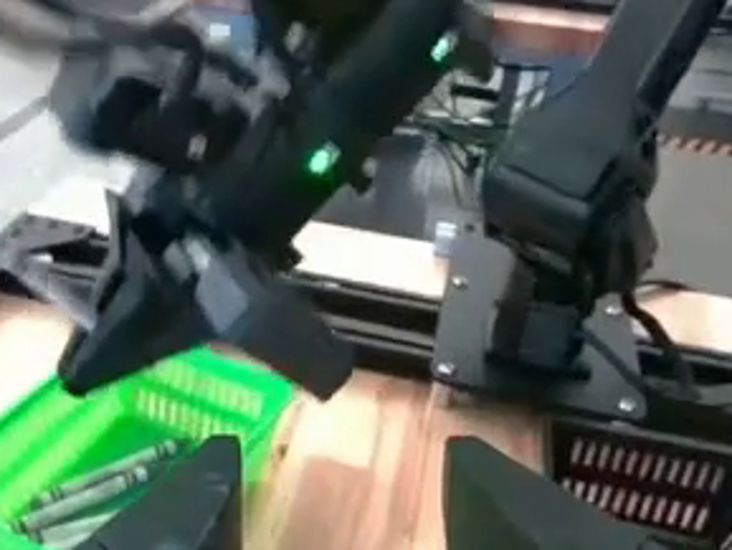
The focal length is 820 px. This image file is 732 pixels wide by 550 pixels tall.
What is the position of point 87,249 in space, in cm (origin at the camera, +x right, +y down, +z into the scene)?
(-20.4, -1.9, 58.3)

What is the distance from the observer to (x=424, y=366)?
52.3 centimetres

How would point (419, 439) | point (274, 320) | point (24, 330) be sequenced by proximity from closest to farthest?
point (274, 320) < point (419, 439) < point (24, 330)

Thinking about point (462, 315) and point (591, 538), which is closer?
point (591, 538)

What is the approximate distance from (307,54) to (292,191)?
47 mm

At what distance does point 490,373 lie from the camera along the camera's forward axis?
501 millimetres

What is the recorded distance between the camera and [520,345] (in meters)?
0.506

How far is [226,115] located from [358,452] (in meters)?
0.240

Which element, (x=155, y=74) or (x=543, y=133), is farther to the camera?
(x=543, y=133)

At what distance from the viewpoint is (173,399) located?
0.443 metres

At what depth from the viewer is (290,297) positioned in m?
0.256

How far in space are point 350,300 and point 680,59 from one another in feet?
0.809

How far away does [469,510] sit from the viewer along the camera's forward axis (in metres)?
0.091

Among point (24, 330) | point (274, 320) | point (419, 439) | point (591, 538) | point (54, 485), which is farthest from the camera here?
point (24, 330)

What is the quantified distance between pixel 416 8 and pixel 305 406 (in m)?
0.268

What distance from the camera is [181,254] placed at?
11.83 inches

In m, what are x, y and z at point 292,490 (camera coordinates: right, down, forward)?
(-0.040, 0.115, 0.429)

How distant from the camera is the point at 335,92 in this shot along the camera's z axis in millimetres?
292

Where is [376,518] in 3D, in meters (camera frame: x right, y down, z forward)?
(0.005, 0.126, 0.421)

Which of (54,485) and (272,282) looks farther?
(54,485)

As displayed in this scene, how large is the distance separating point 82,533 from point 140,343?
0.395 feet

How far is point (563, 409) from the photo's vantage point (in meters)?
0.485

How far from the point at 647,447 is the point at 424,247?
0.281 metres
